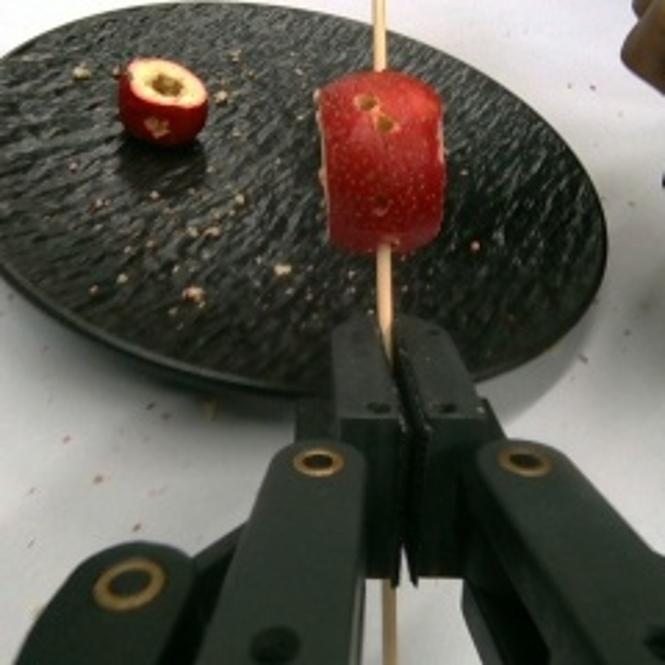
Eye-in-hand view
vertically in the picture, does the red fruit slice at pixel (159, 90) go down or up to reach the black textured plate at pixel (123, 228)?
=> Down.
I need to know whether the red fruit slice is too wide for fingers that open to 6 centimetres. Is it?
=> No.
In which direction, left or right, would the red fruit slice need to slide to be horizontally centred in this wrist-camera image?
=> Right.
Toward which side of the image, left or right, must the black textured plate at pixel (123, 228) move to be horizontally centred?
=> Right.
